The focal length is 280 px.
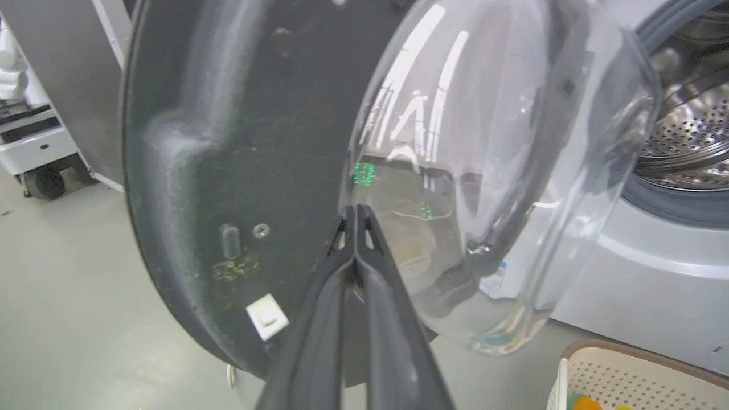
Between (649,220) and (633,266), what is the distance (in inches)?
3.32

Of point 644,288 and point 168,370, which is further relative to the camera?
point 168,370

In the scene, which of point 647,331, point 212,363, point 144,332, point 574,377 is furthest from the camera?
point 144,332

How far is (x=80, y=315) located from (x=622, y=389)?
1.248 metres

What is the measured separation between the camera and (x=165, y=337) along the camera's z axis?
685mm

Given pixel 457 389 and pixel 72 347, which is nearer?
pixel 457 389

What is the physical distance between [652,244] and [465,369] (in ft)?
1.310

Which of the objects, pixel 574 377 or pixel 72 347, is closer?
pixel 574 377

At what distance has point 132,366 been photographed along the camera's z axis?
0.621 m

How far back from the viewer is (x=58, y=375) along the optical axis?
59.9cm

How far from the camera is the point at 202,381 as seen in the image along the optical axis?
59.2 cm

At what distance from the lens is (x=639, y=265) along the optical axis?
17.12 inches

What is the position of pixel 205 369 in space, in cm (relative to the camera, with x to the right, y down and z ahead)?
(-34.7, 38.8, 61.4)

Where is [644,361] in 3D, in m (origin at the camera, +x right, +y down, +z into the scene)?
(0.429, 0.246, 0.386)

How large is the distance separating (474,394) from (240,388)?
18.38 inches

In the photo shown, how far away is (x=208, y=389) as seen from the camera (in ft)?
1.894

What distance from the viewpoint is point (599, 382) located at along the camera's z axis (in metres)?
0.429

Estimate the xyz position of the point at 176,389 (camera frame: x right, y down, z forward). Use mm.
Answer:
(-396, 415, 580)

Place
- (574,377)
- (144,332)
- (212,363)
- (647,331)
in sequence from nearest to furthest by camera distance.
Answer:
(574,377) < (647,331) < (212,363) < (144,332)

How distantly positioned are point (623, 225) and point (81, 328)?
123.5 cm

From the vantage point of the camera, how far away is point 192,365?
0.623 meters

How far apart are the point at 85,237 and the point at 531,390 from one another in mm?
1455

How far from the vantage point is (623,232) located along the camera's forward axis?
1.439ft
